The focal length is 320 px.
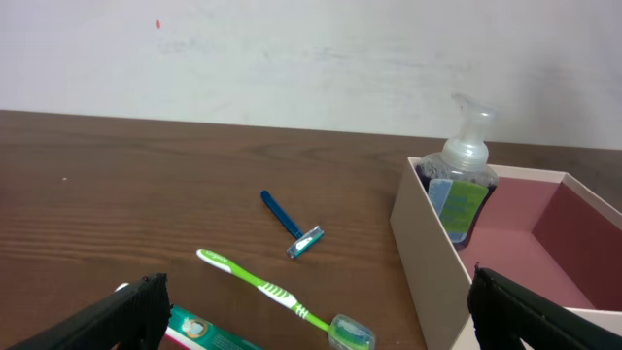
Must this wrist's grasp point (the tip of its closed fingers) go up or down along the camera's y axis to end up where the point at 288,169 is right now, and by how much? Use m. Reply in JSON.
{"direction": "up", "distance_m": 0.043}

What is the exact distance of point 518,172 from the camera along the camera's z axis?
1.153 feet

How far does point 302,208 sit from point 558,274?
0.979ft

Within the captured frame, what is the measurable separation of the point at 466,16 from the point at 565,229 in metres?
0.376

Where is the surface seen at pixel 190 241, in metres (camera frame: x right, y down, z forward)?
(-0.131, 0.069, 0.332)

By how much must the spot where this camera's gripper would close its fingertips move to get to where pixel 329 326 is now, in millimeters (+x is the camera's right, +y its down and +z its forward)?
(14, 91, 167)

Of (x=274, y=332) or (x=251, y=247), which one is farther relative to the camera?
(x=251, y=247)

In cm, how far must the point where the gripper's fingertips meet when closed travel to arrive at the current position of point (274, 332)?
18.9

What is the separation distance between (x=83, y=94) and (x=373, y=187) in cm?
53.2

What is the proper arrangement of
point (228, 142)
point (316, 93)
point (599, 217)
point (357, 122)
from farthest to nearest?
1. point (357, 122)
2. point (316, 93)
3. point (228, 142)
4. point (599, 217)

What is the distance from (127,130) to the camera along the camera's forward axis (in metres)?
0.536

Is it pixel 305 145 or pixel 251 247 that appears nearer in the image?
pixel 251 247

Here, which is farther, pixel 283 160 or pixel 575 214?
pixel 283 160

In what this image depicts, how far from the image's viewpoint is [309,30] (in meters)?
0.525

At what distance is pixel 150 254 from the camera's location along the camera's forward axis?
12.29 inches

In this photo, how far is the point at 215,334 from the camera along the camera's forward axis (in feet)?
0.763

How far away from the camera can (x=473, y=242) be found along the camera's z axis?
377 mm

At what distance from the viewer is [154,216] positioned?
0.361m

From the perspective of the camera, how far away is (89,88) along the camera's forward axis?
0.551 metres

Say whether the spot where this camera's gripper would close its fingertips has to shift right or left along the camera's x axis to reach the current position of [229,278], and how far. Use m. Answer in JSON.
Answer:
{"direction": "left", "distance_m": 0.078}

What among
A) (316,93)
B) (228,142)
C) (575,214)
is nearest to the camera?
(575,214)

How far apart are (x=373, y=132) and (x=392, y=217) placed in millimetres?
282

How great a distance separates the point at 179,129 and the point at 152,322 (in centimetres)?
52.9

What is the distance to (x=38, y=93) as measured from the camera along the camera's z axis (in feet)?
1.805

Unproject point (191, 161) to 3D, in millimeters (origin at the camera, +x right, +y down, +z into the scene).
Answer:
(-182, -21, 471)

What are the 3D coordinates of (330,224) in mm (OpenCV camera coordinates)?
(20, 58, 382)

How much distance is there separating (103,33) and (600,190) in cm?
86.7
